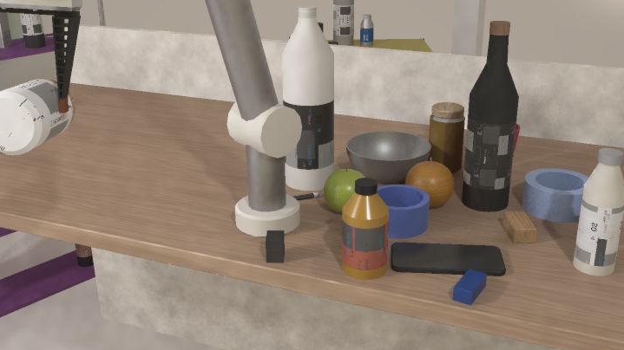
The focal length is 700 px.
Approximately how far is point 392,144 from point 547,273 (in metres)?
0.448

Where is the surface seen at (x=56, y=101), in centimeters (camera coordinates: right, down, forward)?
(-29.2, -8.4, 81.0)

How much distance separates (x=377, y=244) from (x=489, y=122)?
29.6cm

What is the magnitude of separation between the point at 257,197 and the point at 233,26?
26.9cm

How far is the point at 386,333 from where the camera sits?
6.054 feet

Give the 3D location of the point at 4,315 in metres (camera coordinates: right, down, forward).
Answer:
(-0.983, 0.451, 2.279)

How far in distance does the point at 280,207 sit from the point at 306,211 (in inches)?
3.22

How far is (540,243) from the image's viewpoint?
3.415 ft

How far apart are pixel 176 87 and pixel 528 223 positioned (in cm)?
106.8

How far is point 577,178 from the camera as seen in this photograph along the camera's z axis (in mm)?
1149

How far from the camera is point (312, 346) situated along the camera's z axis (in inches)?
77.21

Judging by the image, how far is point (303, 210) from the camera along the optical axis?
1.155 meters

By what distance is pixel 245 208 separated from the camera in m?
1.086

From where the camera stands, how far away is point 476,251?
1.005 meters

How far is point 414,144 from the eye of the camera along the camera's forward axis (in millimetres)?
1308

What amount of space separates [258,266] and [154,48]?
3.238ft

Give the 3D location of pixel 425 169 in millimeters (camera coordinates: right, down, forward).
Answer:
(183, -9, 1129)

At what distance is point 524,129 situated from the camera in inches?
59.29
